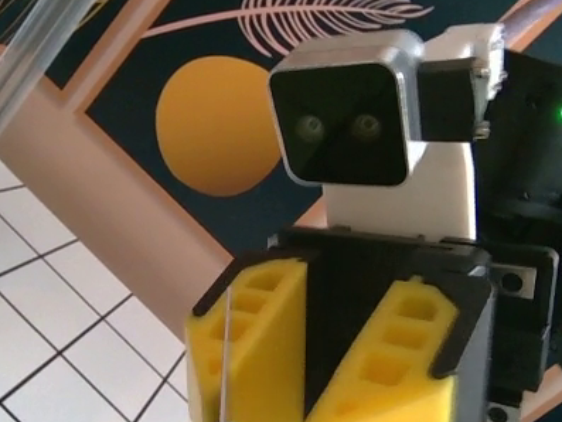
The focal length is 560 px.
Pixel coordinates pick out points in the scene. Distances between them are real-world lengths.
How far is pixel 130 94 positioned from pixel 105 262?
0.738ft

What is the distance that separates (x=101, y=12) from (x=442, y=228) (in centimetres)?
65.7

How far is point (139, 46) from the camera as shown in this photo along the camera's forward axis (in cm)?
72.2

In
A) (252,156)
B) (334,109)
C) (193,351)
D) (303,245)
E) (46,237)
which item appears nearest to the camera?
(193,351)

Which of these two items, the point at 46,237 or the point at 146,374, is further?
the point at 46,237

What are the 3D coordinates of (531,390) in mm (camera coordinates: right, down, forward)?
(77, 55, 178)

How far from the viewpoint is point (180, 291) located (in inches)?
29.95

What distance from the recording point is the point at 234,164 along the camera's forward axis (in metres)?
0.731

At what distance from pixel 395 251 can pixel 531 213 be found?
8.3 centimetres

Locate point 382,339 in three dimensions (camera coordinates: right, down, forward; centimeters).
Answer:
(2.5, 3.3, 14.4)

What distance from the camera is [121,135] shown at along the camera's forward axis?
0.743 m

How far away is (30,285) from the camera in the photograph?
1.826 ft

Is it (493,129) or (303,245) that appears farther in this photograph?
(493,129)

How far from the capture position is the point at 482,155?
0.235 metres

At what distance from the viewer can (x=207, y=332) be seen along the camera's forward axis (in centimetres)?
15.3

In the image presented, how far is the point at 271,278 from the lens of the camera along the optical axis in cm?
17.7

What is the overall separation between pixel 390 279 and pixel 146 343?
51.3cm

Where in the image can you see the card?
(225, 361)
